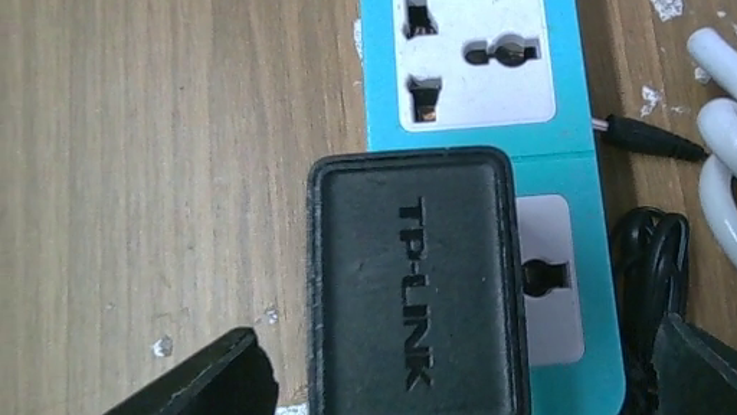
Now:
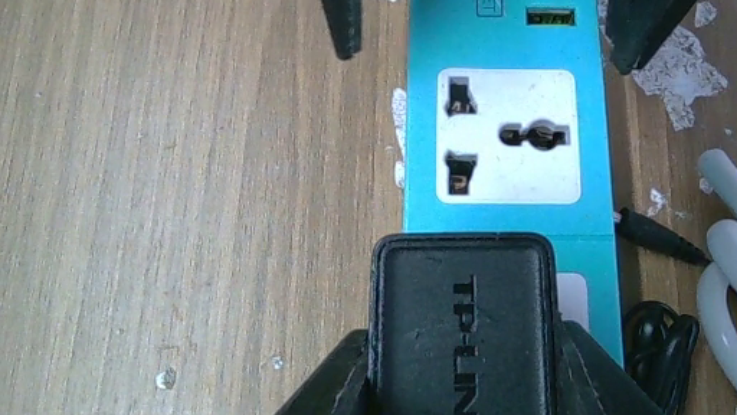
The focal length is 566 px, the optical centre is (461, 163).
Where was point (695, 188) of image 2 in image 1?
[691, 79]
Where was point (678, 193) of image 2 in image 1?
[672, 87]
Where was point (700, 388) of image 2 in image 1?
[716, 288]
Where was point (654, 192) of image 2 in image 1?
[646, 90]
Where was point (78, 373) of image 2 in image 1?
[76, 352]
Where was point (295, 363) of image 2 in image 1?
[290, 315]
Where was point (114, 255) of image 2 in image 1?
[93, 232]
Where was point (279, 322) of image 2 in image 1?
[268, 276]
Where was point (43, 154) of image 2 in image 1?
[7, 141]
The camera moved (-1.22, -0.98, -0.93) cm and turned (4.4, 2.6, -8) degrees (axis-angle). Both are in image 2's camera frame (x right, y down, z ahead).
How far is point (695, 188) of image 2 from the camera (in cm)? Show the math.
Same point in image 1: (691, 79)
Lens distortion: small
Corrected for the turn = (691, 79) rotated by (-4.4, -2.6, 8) degrees = (667, 154)
Parallax in y = 154 - 188 = -34 px
Pixels from centre = 154 - 163 = -9 px
Depth = (focal length * move down - pixels from centre * move ahead) / parallax = (566 * (-0.98) - (-9) * (-0.93)) / (-34) = (-554.68 - 8.37) / (-34) = -563.05 / (-34) = 16.6 cm
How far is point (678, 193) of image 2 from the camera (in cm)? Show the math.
Same point in image 1: (672, 87)
Lens distortion: small
Corrected for the turn = (672, 87) rotated by (-4.4, -2.6, 8) degrees = (648, 159)
Parallax in y = 159 - 193 = -34 px
Pixels from centre = 159 - 163 = -4 px
Depth = (focal length * move down - pixels from centre * move ahead) / parallax = (566 * (-0.98) - (-4) * (-0.93)) / (-34) = (-554.68 - 3.72) / (-34) = -558.4 / (-34) = 16.4 cm
